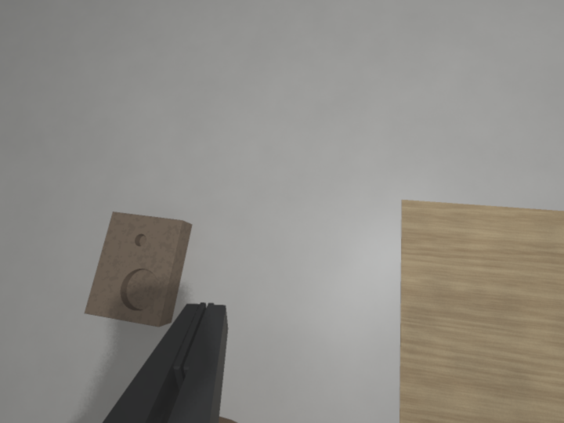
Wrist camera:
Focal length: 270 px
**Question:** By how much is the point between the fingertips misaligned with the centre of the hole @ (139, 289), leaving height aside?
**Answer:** Approximately 78 mm

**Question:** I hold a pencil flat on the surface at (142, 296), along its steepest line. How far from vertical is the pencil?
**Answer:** Approximately 90 degrees

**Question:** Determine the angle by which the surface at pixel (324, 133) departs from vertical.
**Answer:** Approximately 90 degrees

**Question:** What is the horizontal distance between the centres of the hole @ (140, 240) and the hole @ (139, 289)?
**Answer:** Approximately 34 mm

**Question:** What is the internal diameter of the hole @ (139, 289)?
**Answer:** Approximately 28 mm

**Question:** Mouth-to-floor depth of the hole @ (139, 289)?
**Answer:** Approximately 6 mm

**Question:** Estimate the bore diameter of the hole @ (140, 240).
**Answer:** Approximately 9 mm

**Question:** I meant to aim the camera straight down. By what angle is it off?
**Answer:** Approximately 14 degrees

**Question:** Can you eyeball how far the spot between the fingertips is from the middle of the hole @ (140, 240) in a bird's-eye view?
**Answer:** Approximately 90 mm

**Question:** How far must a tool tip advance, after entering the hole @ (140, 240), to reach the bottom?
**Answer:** Approximately 6 mm

